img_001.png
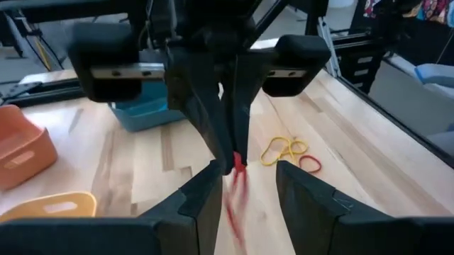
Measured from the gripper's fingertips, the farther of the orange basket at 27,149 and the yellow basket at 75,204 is the orange basket.
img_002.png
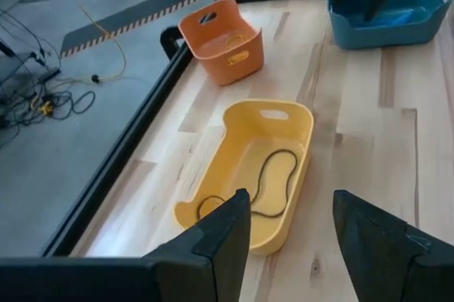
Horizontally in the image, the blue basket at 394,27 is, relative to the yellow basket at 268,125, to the right.
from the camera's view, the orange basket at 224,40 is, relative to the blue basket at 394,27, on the left.
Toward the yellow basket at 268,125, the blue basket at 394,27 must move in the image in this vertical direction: down.
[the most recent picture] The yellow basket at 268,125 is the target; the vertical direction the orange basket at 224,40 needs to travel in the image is down.
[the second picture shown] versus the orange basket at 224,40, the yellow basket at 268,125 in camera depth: closer
